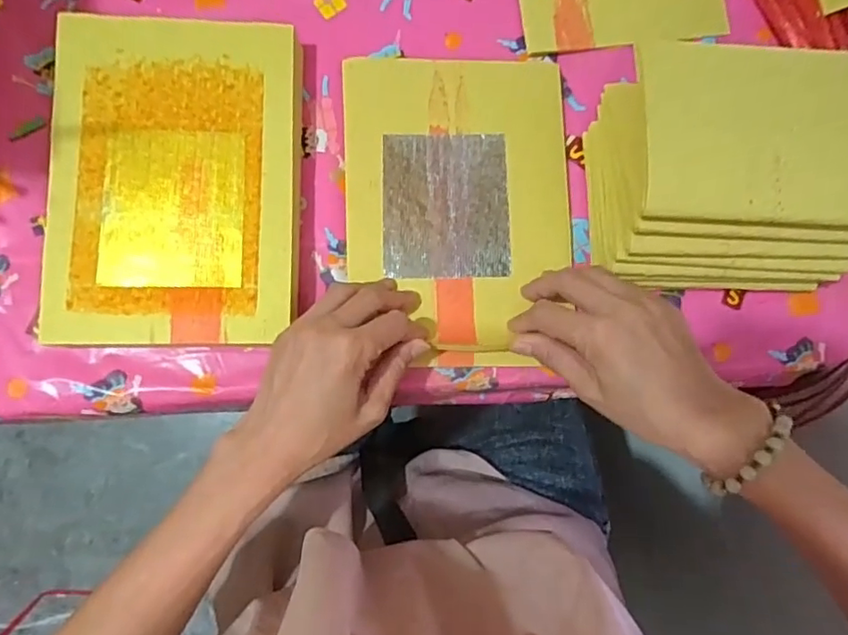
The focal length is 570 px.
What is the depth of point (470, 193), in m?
0.405
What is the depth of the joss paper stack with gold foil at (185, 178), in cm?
39.7
